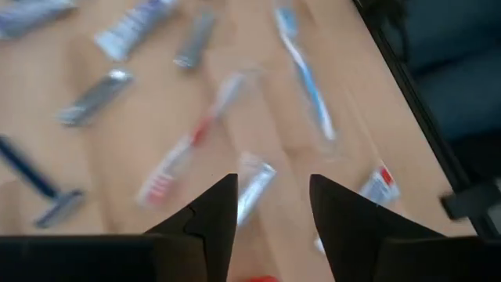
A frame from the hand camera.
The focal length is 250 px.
**Question:** In the wrist cam, what up/down offset separates the end effector's pointing axis from the small packet at (122, 37)?
**Answer:** About 0.070m up.

**Question:** aligned with the toothbrush at (284, 12) within 0.05m?
**Answer:** Nope

**Question:** In which lateral direction, left or right, does the small packet at (122, 37) sit relative to the gripper?
**Answer:** From what I can see, left.

**Question:** How far does the hand have to reach forward to get level with the small packet at (122, 37)?
**Answer:** Close to 0.199m.

